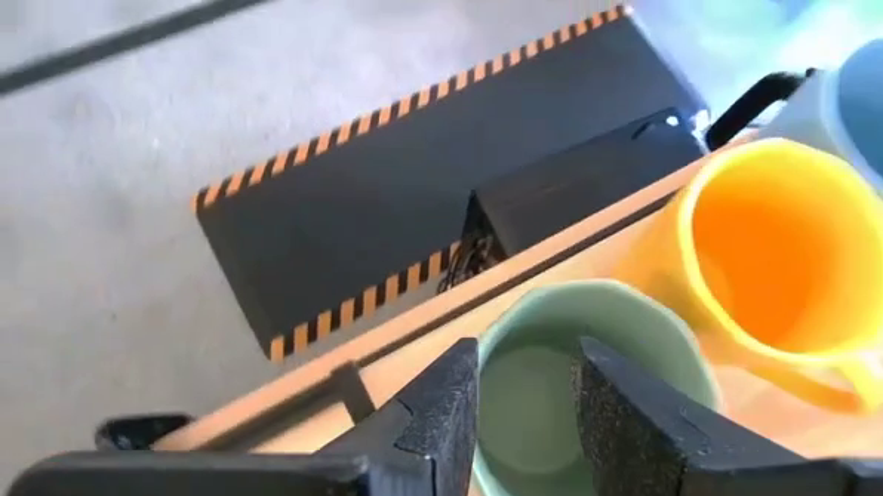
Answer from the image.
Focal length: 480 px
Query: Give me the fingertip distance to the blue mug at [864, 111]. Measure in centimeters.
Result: About 23.5 centimeters.
